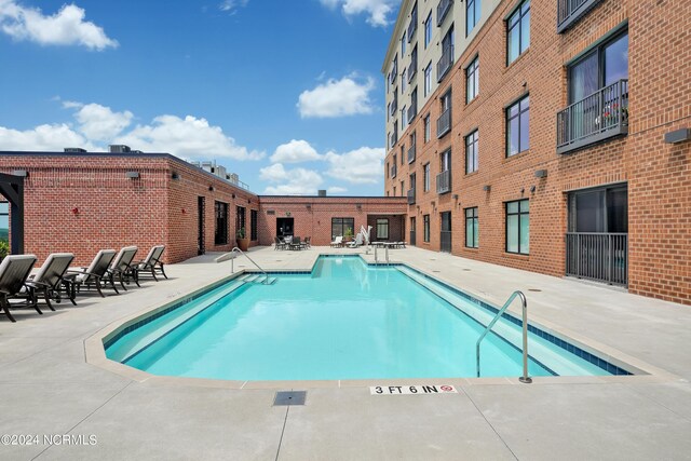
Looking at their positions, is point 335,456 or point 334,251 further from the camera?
point 334,251

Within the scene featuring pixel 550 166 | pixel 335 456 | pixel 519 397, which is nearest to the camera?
pixel 335 456

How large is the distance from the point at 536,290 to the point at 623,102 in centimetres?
432

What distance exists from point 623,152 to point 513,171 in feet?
14.8

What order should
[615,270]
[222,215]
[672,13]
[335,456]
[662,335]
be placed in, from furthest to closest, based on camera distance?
[222,215] > [615,270] > [672,13] > [662,335] > [335,456]

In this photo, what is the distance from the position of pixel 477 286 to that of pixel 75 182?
13.8 metres

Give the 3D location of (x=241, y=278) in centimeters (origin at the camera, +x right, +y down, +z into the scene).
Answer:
(-315, 144, 1095)

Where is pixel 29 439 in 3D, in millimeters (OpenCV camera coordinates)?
(-1936, 1284, 2219)

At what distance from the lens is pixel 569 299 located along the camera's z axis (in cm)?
662

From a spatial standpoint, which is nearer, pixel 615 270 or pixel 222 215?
pixel 615 270

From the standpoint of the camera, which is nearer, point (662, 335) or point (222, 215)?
point (662, 335)

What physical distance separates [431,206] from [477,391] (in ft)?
62.8

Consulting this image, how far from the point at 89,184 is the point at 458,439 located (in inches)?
586

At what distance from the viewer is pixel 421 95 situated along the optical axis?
23.5 m

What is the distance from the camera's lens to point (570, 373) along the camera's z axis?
156 inches

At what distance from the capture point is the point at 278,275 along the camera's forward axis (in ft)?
38.8

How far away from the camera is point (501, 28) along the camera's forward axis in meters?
12.7

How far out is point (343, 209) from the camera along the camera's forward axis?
28203mm

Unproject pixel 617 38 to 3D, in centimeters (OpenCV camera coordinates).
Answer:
(593, -419, 790)

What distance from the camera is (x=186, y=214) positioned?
1470 centimetres

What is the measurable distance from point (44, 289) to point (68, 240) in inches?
337

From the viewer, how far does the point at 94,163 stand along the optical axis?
12.9 metres

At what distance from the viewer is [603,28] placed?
26.3 ft
